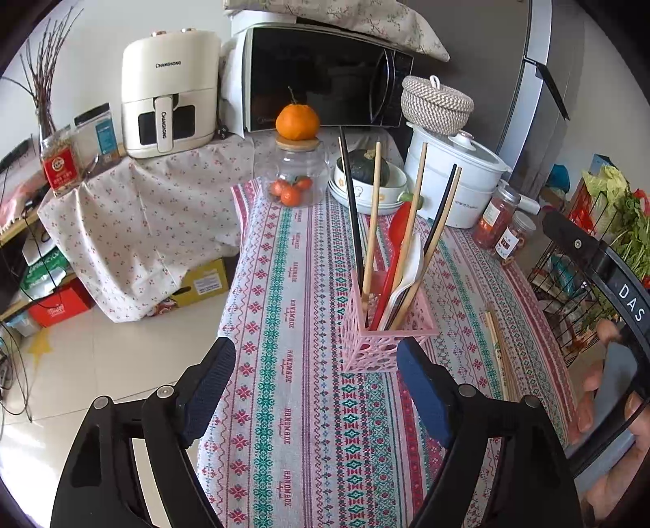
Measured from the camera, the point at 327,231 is 448 millimetres away.
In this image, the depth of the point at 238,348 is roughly 284 millimetres.
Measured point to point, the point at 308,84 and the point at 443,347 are 580 millimetres apart.
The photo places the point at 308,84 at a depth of 442 millimetres.
